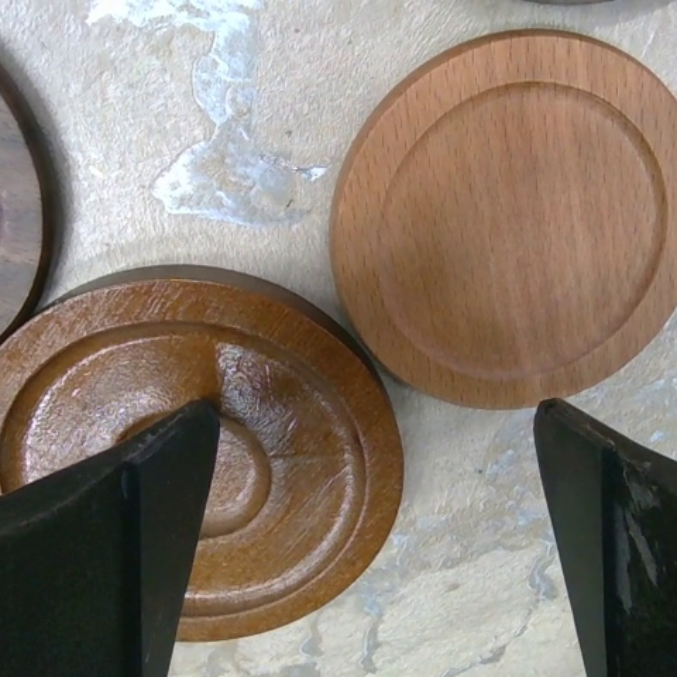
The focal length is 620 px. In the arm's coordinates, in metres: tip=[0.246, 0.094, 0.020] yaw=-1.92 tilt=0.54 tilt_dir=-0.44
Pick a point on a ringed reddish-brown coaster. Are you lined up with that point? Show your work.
Ringed reddish-brown coaster: pixel (518, 224)
Spot straight below the gripper: (375, 406)
Offset right in the picture ≈ 0.033 m
Offset up in the picture ≈ 0.044 m
Picture right, in the arm's axes = (cos(yaw), sin(yaw)) = (cos(-1.92), sin(-1.92)) = (-0.342, -0.940)
Picture up, in the arm's axes = (-sin(yaw), cos(yaw)) = (0.940, -0.342)
Move = offset right × picture right + offset up × picture up = 0.033 × (-0.342, -0.940) + 0.044 × (0.940, -0.342) = (0.030, -0.046) m
New position = tip + move = (0.246, 0.094) + (0.030, -0.046) = (0.276, 0.048) m
Distance to move = √(0.030² + (-0.046)²) = 0.055 m
Lined up (within 0.02 m)? 0.055 ≥ 0.02, so no
